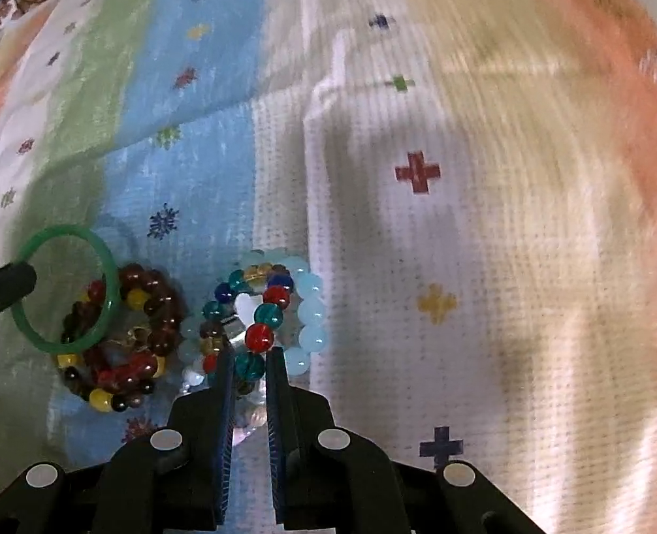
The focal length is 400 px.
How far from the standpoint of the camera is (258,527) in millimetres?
147

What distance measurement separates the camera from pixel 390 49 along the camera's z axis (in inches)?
8.14

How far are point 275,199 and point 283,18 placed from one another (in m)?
0.148

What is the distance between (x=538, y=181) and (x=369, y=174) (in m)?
0.081

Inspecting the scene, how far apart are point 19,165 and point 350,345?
13.10 inches

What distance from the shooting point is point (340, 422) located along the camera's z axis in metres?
0.153

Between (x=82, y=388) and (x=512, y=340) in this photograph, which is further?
(x=82, y=388)

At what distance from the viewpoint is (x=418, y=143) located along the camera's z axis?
0.182 metres

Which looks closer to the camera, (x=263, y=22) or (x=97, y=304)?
(x=97, y=304)

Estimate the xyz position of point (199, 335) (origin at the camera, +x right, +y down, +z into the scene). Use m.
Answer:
(-0.058, 0.031, 0.175)

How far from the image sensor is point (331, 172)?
189 millimetres

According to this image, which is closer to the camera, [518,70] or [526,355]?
[526,355]

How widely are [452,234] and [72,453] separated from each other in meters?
0.226

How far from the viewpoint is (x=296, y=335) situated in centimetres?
16.7

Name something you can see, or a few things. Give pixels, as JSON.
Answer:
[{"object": "multicoloured bead bracelet", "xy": [265, 313]}]

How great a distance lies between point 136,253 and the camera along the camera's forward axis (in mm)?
209

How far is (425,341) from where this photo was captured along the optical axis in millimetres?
155

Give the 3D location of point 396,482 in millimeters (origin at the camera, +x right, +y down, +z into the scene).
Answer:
(14, 40, 68)
